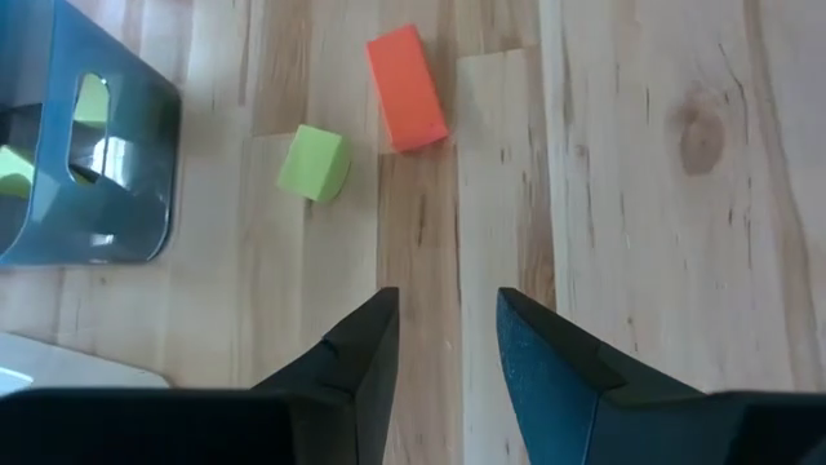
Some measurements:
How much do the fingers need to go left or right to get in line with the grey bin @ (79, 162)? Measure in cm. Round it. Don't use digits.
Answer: left by seventeen centimetres
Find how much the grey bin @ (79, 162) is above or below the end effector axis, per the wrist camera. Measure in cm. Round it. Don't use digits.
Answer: up by two centimetres
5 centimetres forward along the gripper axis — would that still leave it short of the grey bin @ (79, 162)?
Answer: yes
